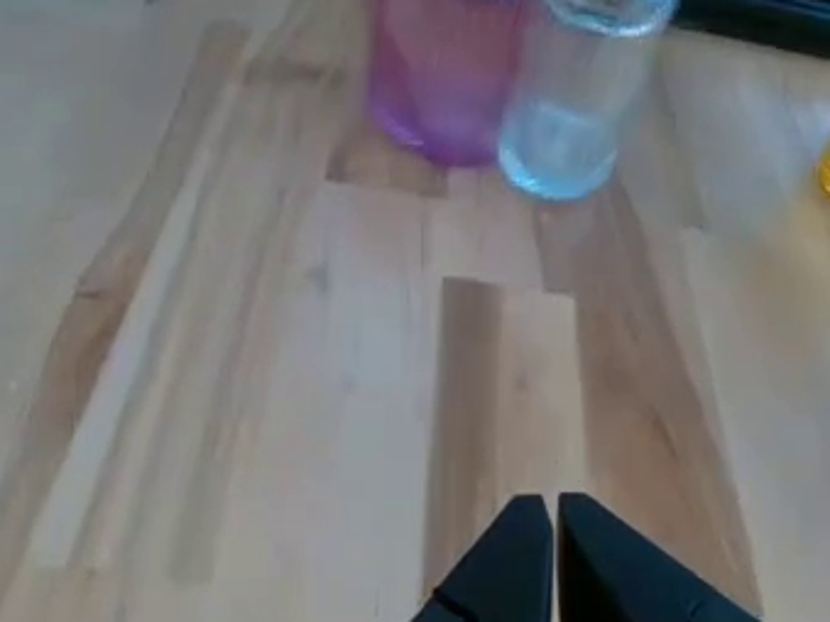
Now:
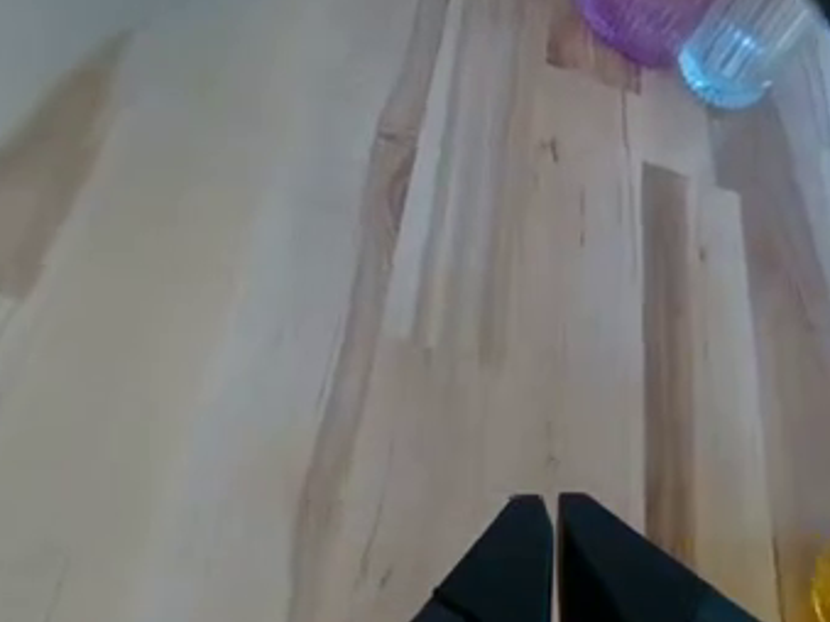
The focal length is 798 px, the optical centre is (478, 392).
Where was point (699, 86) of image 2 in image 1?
[522, 180]
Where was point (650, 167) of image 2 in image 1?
[452, 282]
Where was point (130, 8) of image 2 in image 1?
out of view
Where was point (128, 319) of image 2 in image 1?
out of view
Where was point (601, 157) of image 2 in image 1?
[385, 280]
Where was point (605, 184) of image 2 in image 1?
[389, 312]
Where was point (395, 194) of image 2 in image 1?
[85, 366]
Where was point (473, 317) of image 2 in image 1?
[171, 517]
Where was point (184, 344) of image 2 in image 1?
out of view
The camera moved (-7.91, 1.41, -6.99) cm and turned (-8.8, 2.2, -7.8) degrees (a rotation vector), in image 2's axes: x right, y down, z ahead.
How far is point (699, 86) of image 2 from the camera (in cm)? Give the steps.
Match in image 1: (522, 180)
Lens distortion: small
With the camera's turn undone = (522, 180) rotated by (8.8, -2.2, 7.8) degrees = (531, 50)
Disparity in x = 531 - 699 = -168 px
Pixels from centre = 531 - 478 = 53 px
Depth = (focal length * move right - pixels from centre * move ahead) / disparity = (798 * (-7.91) - 53 * (-6.99)) / (-168) = (-6312.18 - (-370.47)) / (-168) = -5941.71 / (-168) = 35.4 cm
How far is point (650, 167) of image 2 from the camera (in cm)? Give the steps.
Match in image 1: (452, 282)
Lens distortion: small
With the camera's turn undone = (452, 282) rotated by (8.8, -2.2, 7.8) degrees = (444, 149)
Disparity in x = 444 - 650 = -206 px
Pixels from centre = 444 - 478 = -34 px
Depth = (focal length * move right - pixels from centre * move ahead) / disparity = (798 * (-7.91) - (-34) * (-6.99)) / (-206) = (-6312.18 - 237.66) / (-206) = -6549.84 / (-206) = 31.8 cm
